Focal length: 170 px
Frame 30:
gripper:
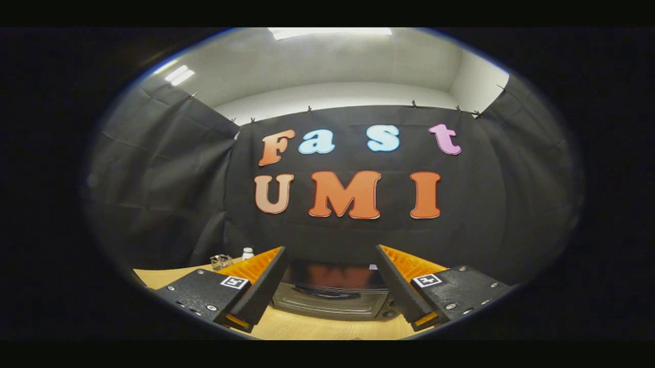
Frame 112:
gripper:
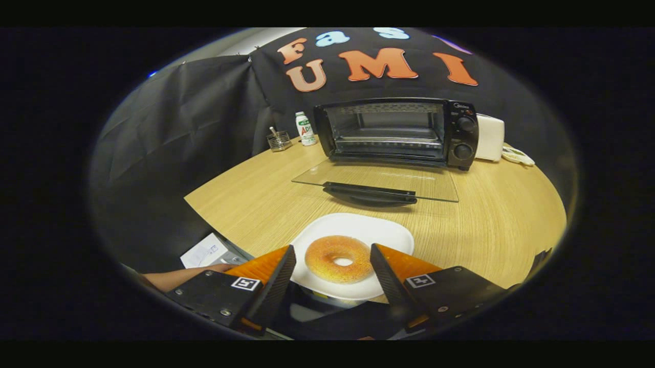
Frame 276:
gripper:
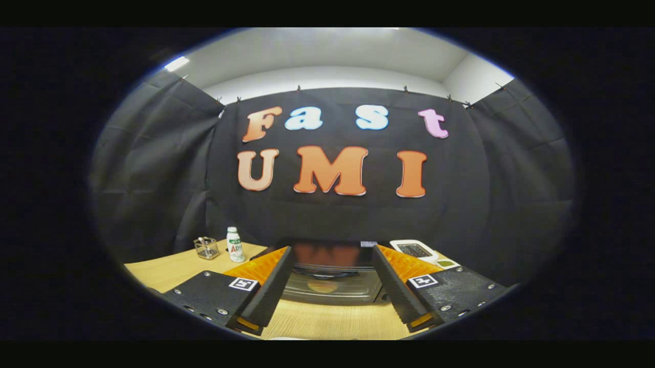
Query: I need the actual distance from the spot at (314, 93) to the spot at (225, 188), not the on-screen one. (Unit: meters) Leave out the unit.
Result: 0.897
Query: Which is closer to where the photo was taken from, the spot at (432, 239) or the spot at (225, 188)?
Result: spot at (432, 239)
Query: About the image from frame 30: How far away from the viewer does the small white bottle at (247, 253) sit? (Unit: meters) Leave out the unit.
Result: 0.534
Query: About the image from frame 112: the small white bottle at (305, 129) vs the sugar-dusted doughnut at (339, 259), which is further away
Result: small white bottle
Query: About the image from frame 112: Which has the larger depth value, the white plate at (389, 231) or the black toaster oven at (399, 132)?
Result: black toaster oven
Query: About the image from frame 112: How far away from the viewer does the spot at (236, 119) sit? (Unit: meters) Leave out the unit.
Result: 0.876
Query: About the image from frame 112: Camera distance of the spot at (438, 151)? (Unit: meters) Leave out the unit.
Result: 0.290
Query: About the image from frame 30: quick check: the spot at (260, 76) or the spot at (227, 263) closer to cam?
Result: spot at (227, 263)
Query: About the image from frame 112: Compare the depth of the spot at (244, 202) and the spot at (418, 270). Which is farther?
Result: spot at (244, 202)
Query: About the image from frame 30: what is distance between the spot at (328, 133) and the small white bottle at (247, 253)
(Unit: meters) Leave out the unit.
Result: 0.858
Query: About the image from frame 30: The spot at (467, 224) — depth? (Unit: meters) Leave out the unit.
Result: 0.666
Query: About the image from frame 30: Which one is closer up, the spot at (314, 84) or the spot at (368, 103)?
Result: spot at (368, 103)
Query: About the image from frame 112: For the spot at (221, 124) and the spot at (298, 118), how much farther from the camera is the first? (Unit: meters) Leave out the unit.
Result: 0.189
